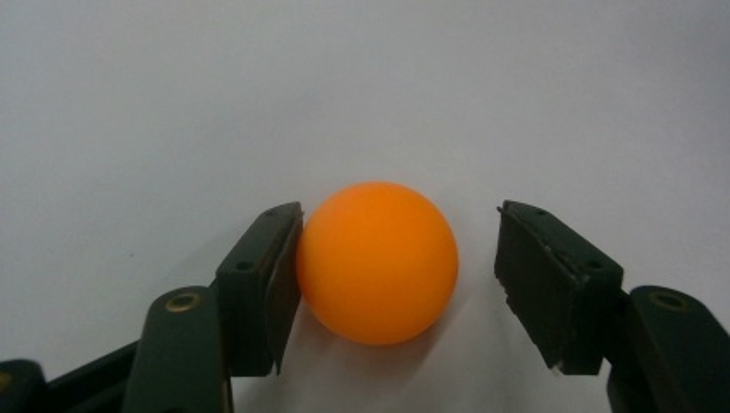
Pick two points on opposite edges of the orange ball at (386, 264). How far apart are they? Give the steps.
Real size ≈ 3.4 cm
Edge pixels: (296, 264), (458, 264)
Apparent size = 458 - 296 = 162 px
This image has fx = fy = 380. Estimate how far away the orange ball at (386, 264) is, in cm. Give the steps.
Depth = focal length * real size / apparent size = 380 * 3.4 / 162 = 8.0 cm
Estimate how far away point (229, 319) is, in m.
0.07
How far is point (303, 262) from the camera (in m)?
0.08
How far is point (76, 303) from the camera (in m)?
0.10
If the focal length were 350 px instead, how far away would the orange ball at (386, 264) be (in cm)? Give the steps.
Depth = focal length * real size / apparent size = 350 * 3.4 / 162 = 7.3 cm
